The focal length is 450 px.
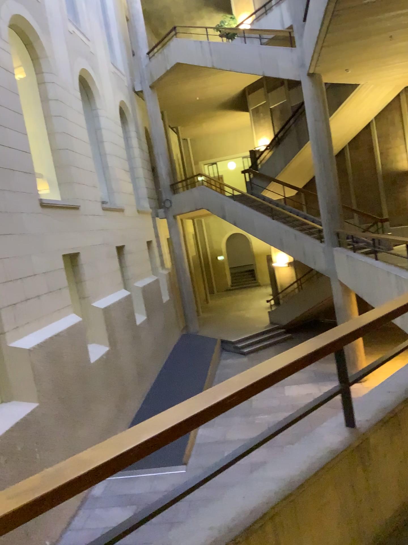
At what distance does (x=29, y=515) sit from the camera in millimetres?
1082

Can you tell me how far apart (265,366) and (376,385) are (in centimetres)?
100

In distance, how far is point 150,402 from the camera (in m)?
1.50

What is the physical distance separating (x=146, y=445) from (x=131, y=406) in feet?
0.63

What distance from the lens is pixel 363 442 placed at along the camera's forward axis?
1993mm

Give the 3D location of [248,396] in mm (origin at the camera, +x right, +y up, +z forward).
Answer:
(161, -457, 1599)

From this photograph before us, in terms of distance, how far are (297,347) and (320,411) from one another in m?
0.40

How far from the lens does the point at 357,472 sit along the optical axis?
195 centimetres

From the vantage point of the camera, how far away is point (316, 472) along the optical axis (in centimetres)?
179

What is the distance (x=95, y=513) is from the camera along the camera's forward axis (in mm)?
1293

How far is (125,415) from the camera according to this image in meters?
1.42

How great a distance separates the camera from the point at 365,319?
212 centimetres

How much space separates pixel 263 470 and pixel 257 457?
0.06 m

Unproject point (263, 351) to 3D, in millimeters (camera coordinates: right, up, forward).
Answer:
(254, -355, 1896)

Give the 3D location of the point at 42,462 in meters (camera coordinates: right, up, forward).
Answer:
(-0.43, -0.53, 1.22)

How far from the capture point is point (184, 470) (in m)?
1.47
